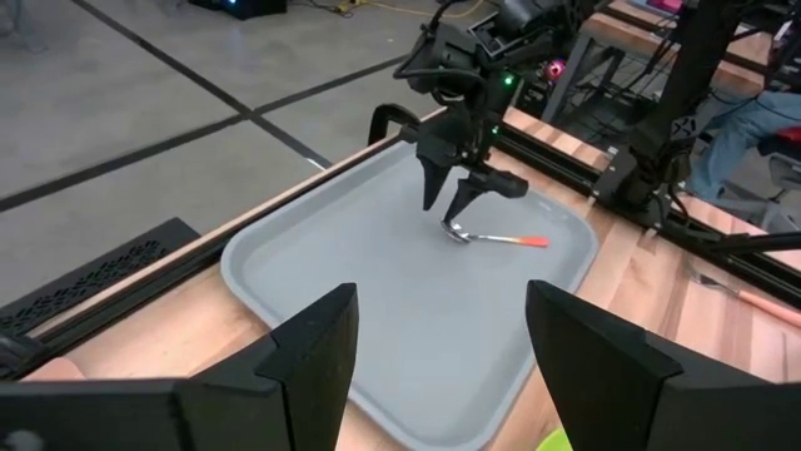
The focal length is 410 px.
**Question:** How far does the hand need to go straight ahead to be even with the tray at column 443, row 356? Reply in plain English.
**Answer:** The forward distance from the fingertips along the tool axis to the tray at column 443, row 356 is 11.1 inches.

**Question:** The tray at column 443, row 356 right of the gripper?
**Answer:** Yes.

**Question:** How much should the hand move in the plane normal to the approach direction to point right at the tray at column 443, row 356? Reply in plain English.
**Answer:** The in-plane displacement from the gripper axis to the tray at column 443, row 356 amounts to 1.3 inches to the right and 9.2 inches down.

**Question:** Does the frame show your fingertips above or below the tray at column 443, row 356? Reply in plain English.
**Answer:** The fingertips appear above the tray at column 443, row 356 in the frame.

